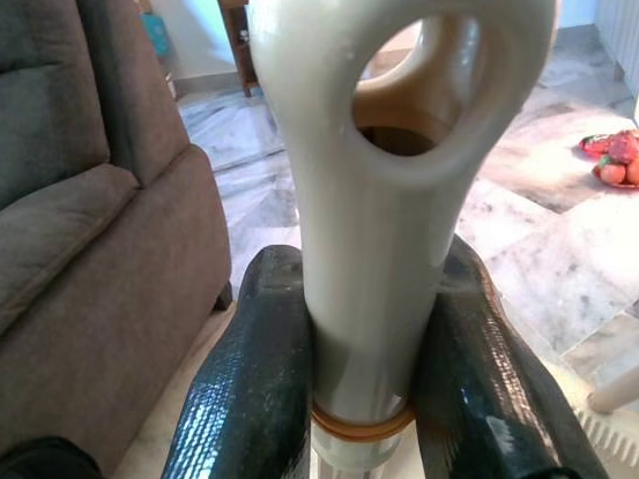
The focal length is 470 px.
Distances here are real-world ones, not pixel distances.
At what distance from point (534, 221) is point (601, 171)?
273 mm

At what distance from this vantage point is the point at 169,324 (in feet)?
3.16

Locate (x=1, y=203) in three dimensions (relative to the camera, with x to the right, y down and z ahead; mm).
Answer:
(-569, -64, 846)

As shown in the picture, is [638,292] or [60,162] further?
[638,292]

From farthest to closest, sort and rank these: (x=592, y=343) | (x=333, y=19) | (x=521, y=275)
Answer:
(x=521, y=275)
(x=592, y=343)
(x=333, y=19)

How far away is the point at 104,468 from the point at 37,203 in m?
0.48

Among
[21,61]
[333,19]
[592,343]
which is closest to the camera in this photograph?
[333,19]

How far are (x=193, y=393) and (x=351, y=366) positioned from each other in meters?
0.03

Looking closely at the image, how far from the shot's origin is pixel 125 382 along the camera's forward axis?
845 millimetres

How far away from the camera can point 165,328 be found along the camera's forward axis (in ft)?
3.13

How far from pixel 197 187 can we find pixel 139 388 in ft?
1.39

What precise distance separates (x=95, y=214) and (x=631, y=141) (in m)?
1.39

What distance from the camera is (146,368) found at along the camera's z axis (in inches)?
35.56

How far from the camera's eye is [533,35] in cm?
8.4

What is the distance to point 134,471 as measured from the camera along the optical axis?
3.130ft

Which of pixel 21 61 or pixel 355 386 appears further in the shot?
pixel 21 61

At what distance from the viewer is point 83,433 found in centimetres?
75.8

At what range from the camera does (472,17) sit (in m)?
0.08

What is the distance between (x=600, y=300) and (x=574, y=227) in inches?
10.76

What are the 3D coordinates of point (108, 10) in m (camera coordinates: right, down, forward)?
(-0.381, -0.413, 0.853)

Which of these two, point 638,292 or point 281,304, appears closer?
point 281,304

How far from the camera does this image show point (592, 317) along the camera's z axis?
39.87 inches

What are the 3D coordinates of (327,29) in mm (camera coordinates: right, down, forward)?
(1, -32, 73)
